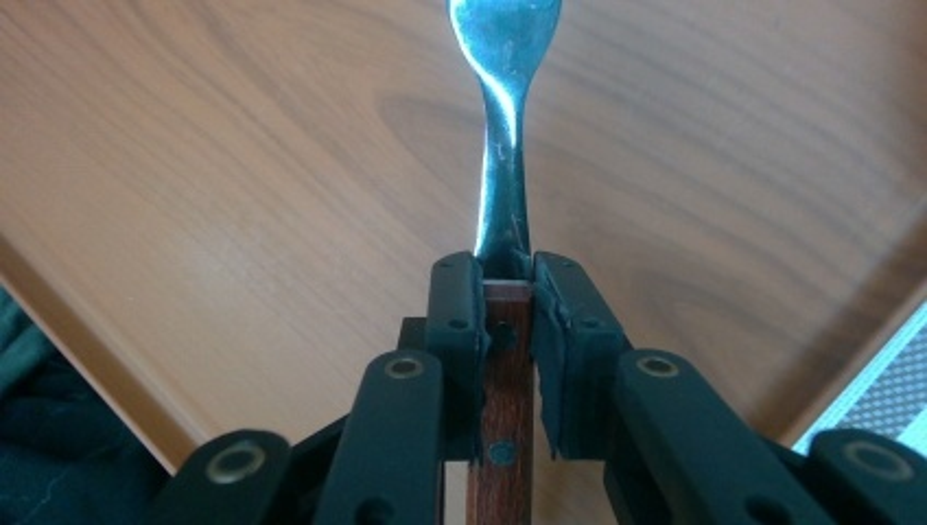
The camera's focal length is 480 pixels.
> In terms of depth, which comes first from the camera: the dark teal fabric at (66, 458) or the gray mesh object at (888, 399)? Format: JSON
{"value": "gray mesh object"}
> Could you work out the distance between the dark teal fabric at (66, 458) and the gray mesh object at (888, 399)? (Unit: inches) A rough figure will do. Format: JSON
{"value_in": 14}
